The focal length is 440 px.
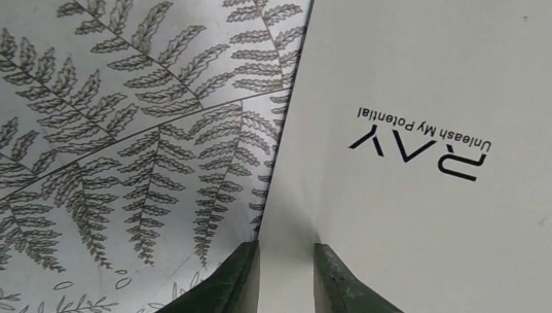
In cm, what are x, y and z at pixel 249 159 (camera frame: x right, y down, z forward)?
(-0.8, 0.1, 13.5)

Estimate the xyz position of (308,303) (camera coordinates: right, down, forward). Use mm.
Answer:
(12, 52, 154)

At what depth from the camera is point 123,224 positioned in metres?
0.13

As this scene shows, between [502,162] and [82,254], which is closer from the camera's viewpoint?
[82,254]

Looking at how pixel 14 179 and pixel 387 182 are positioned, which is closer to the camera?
pixel 14 179

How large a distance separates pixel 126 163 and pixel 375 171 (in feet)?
0.25

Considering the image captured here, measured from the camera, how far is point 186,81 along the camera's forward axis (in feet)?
0.39

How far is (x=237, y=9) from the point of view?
0.12m

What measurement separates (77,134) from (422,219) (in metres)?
0.11

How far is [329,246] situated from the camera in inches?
5.30

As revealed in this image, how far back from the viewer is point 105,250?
0.13 meters

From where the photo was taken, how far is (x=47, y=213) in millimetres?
118

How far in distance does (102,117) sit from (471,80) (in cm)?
10.7

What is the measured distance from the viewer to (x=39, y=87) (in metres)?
0.11

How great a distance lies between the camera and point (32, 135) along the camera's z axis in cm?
10.9

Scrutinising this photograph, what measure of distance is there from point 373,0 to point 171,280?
0.10 meters

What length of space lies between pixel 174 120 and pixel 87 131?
0.071 ft

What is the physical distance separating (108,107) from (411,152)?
0.09 metres

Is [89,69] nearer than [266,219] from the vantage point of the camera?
Yes

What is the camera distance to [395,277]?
15.7cm

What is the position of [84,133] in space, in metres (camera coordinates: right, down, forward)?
(-0.048, -0.006, 0.114)
